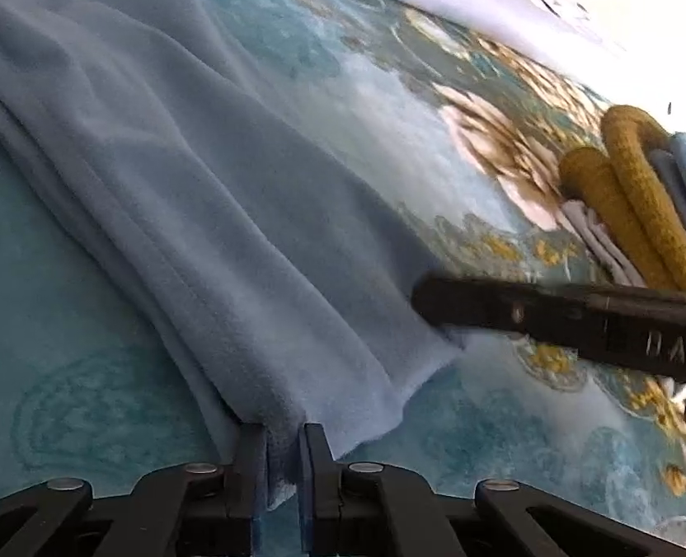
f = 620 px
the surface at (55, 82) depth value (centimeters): 19.5
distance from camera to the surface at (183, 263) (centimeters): 17.8
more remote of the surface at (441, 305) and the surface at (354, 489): surface at (441, 305)
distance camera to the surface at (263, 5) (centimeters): 40.5
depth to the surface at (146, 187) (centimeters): 18.7
